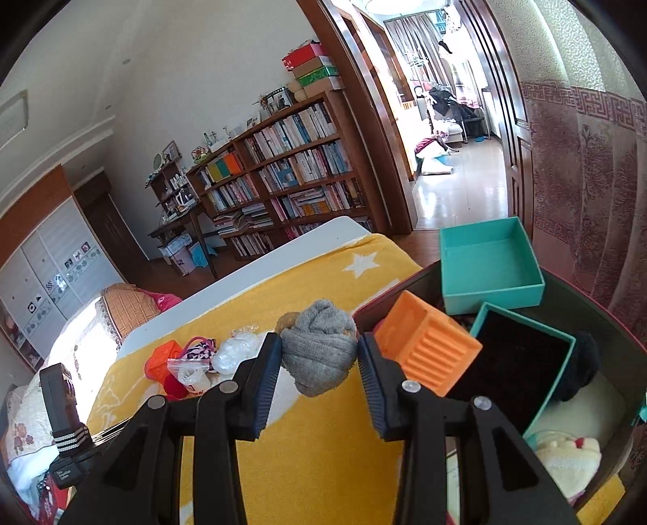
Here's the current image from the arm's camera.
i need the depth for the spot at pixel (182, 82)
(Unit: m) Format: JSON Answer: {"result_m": 1.544}
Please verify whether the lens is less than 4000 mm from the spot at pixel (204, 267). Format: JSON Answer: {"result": true}
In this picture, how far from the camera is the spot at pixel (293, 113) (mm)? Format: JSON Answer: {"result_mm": 1298}
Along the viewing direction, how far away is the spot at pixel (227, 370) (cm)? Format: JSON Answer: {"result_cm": 29.2}
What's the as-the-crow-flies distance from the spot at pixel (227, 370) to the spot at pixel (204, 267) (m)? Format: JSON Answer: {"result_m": 2.896}
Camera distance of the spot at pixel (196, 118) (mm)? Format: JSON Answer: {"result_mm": 1761}
